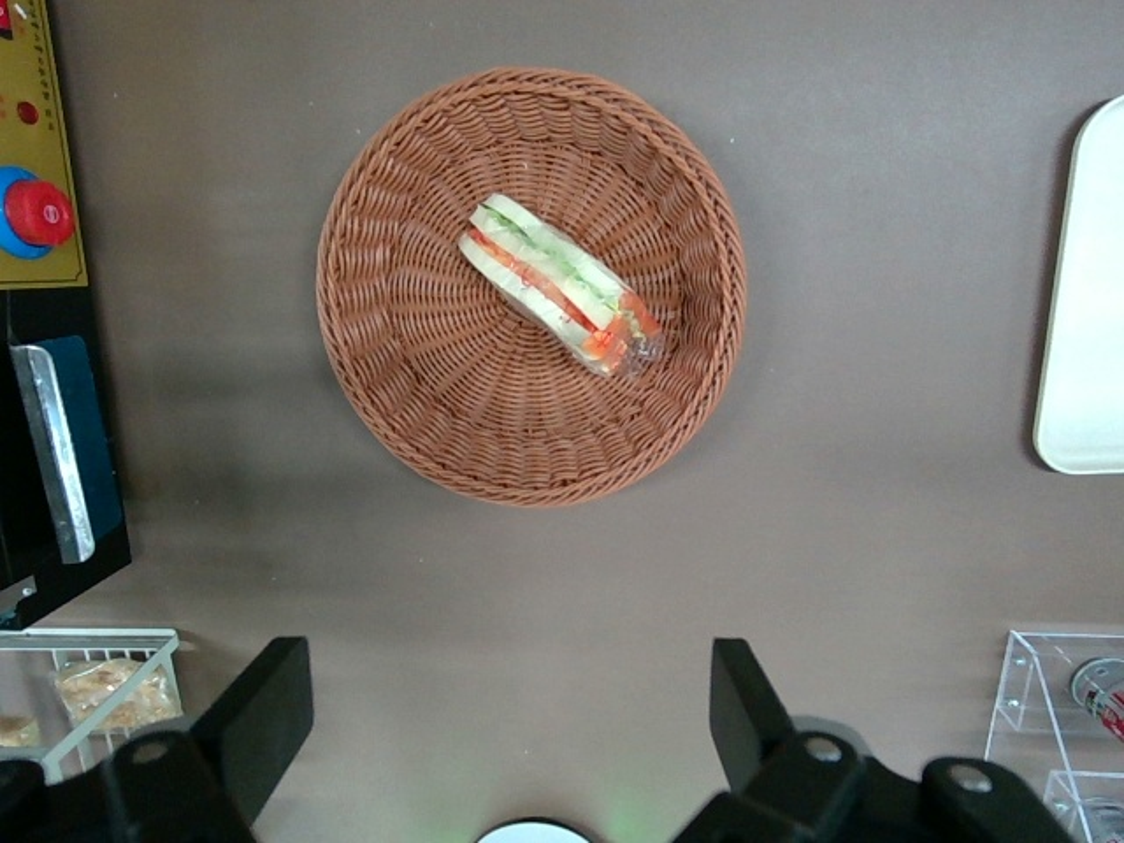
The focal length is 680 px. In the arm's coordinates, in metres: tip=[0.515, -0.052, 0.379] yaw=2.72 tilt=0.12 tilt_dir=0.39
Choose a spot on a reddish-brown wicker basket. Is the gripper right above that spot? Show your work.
Reddish-brown wicker basket: at (462, 385)
Going straight down, the gripper lands at: (586, 379)
Offset right in the picture ~ -0.096 m
Offset up in the picture ~ -0.004 m
Picture right, in the arm's axes = (cos(yaw), sin(yaw)) = (cos(2.72), sin(2.72)) = (-0.912, 0.409)
Picture up, in the arm's axes = (-sin(yaw), cos(yaw)) = (-0.409, -0.912)
Move = offset right * picture right + offset up * picture up = -0.096 * (-0.912, 0.409) + (-0.004) * (-0.409, -0.912) = (0.089, -0.036) m
Goal = tip + move = (0.515, -0.052) + (0.089, -0.036) = (0.604, -0.088) m
Length of the move = sqrt(0.089**2 + (-0.036)**2) = 0.096 m
Lined up (within 0.02 m)? 0.096 >= 0.02, so no
